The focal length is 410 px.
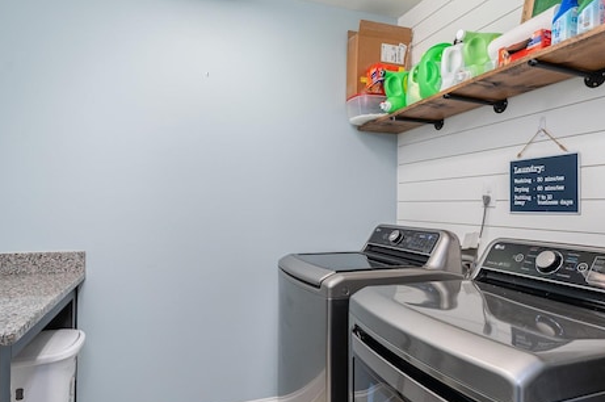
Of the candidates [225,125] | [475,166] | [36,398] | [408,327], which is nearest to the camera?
[408,327]

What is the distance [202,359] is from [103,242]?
0.78 metres

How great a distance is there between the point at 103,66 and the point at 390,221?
1.77 m

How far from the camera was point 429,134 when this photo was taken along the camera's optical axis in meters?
2.18

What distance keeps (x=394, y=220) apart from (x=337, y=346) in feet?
4.00

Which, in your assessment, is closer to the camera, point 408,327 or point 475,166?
point 408,327

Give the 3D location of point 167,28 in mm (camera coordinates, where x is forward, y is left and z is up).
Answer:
(2108, 686, 885)

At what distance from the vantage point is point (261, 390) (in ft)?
7.41

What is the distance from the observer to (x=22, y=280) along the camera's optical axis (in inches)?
70.4

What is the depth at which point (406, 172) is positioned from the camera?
2.42 metres

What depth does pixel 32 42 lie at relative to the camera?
6.40 ft

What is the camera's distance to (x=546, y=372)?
67 cm

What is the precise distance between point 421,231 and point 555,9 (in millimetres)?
1029

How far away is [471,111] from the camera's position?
1.87 meters

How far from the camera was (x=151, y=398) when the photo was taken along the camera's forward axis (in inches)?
82.5

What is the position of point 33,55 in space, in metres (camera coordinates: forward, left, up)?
(1.95, 1.24, 0.68)

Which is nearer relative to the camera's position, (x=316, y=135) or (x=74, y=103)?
(x=74, y=103)

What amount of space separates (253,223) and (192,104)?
2.32ft

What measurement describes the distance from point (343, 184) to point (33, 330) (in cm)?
161

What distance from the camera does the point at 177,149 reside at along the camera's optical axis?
2126mm

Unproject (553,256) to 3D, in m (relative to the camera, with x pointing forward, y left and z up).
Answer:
(1.18, -0.76, -0.17)

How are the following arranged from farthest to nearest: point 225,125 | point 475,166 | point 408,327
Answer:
point 225,125 → point 475,166 → point 408,327

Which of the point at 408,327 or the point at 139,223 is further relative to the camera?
the point at 139,223
